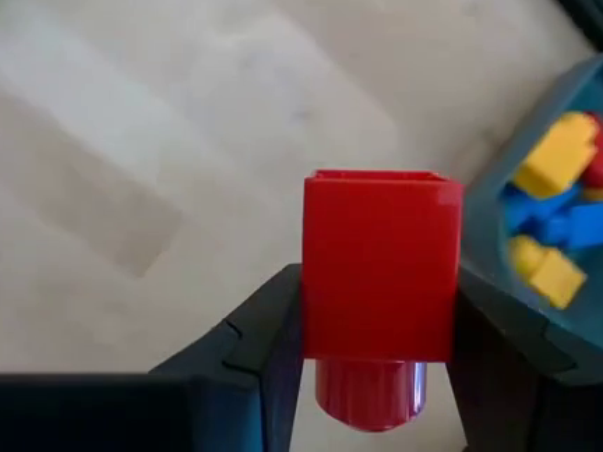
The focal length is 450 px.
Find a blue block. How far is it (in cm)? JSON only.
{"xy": [588, 215], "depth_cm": 33.2}
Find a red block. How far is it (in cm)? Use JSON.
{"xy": [380, 235], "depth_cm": 8.8}
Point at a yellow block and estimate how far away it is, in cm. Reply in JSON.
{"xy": [557, 159], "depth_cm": 29.0}
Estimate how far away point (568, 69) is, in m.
0.348
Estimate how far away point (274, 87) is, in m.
0.290
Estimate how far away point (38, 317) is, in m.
0.263
